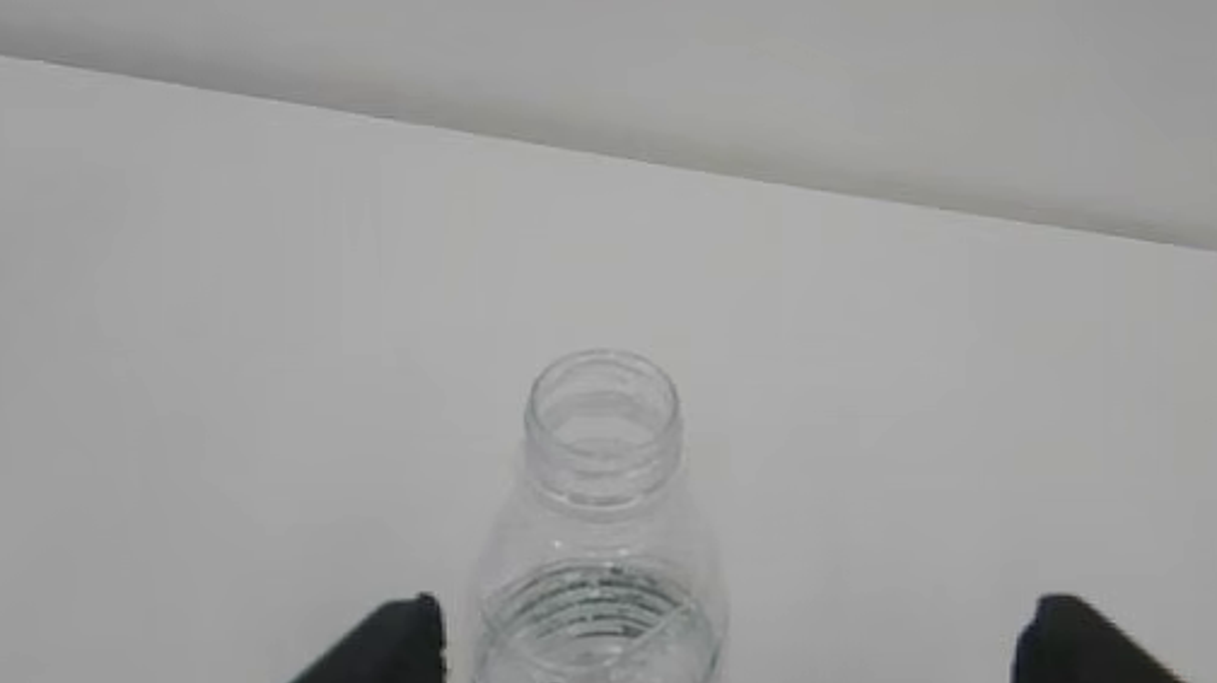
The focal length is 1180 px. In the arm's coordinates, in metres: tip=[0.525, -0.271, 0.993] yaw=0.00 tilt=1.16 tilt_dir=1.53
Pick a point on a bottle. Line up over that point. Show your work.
Bottle: pixel (597, 592)
Where the gripper would land: below the picture
Offset right in the picture ≈ -0.015 m
Offset up in the picture ≈ 0.074 m
Picture right, in the arm's axes = (cos(yaw), sin(yaw)) = (cos(0.00), sin(0.00)) = (1.000, 0.000)
Picture up, in the arm's axes = (-sin(yaw), cos(yaw)) = (0.000, 1.000)
Move = offset right * picture right + offset up * picture up = -0.015 * (1.000, 0.000) + 0.074 * (0.000, 1.000) = (-0.015, 0.074) m
Goal = tip + move = (0.525, -0.271) + (-0.015, 0.074) = (0.510, -0.197) m
Length of the move = sqrt((-0.015)^2 + 0.074^2) = 0.076 m
Lined up before the move (within 0.02 m)? 0.076 >= 0.02, so no
